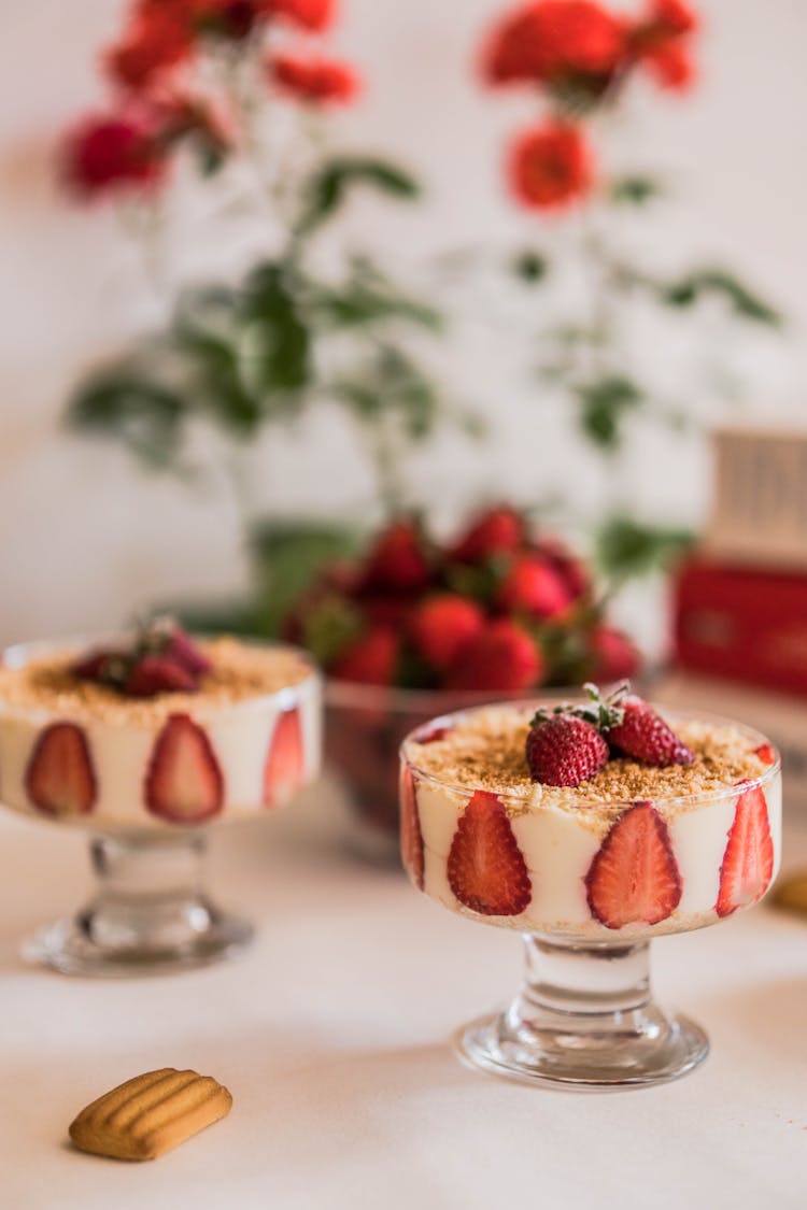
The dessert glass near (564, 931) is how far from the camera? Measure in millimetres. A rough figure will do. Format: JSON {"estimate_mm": 703}
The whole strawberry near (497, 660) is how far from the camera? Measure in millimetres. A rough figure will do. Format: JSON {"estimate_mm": 904}
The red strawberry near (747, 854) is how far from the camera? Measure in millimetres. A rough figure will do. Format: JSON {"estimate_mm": 711}
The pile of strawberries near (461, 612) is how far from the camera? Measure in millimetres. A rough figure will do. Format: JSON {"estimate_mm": 923}
